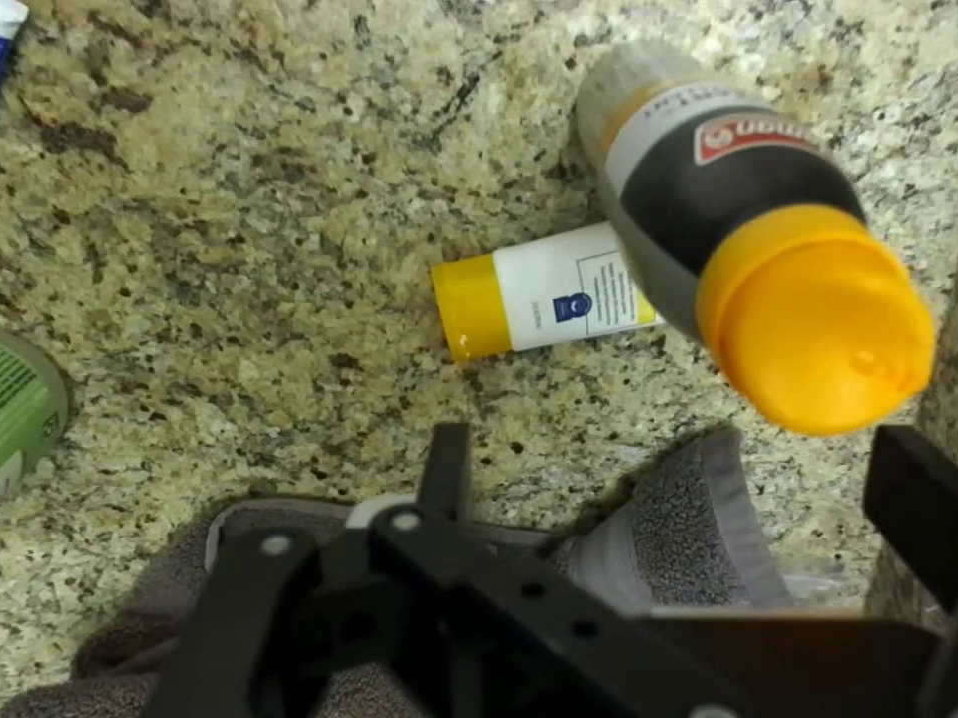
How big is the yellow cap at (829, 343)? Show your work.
Physical size: about 3.7 cm
Edges: (748, 222), (878, 417)
Apparent size = sqrt((878 - 748)^2 + (417 - 222)^2) = 234 px
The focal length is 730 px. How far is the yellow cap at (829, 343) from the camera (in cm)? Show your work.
Depth = focal length * physical size / apparent size = 730 * 3.7 / 234 = 11.5 cm
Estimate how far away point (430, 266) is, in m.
0.310
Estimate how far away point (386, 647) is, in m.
0.116
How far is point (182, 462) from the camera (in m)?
0.357
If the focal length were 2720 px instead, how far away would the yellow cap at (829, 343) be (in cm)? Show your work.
Depth = focal length * physical size / apparent size = 2720 * 3.7 / 234 = 43.0 cm
